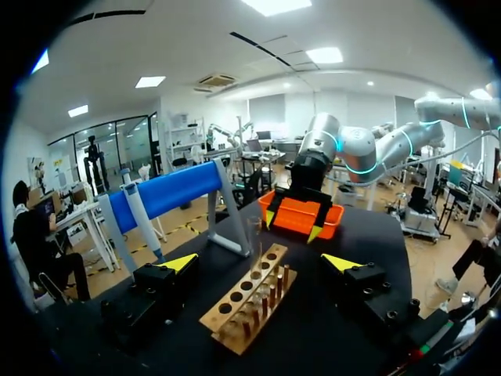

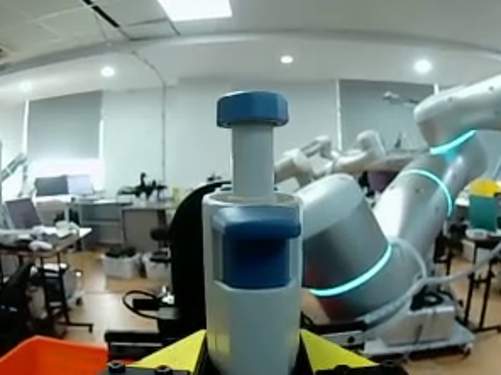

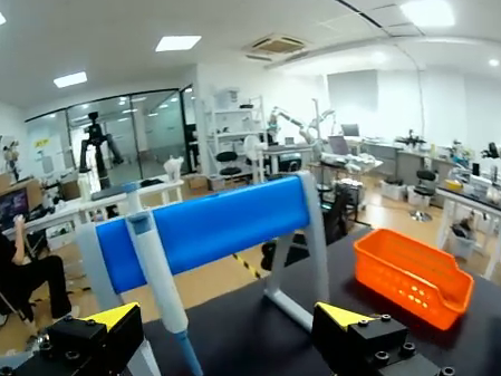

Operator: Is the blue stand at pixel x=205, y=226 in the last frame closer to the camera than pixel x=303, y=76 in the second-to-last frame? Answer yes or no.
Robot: yes
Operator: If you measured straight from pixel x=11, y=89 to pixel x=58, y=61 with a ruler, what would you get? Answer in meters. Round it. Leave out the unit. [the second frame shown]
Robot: 1.9
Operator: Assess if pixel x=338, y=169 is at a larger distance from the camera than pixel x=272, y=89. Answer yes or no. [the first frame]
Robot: no
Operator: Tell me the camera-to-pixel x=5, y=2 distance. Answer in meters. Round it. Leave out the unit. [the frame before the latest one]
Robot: 2.2
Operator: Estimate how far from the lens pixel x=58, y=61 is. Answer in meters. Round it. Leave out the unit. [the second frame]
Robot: 3.6
